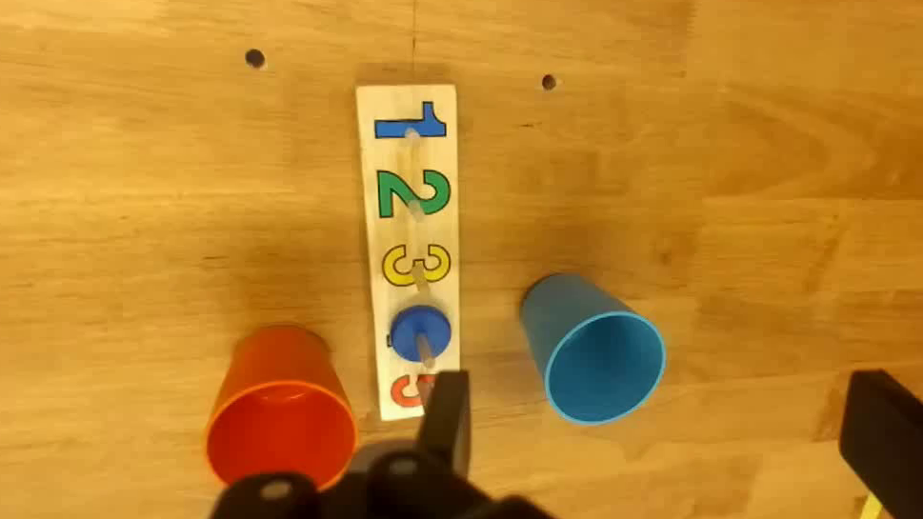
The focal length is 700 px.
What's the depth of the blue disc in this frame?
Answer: 43.3 centimeters
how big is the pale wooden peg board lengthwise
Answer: 21.5 centimeters
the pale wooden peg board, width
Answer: 5.5 centimeters
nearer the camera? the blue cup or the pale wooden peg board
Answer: the pale wooden peg board
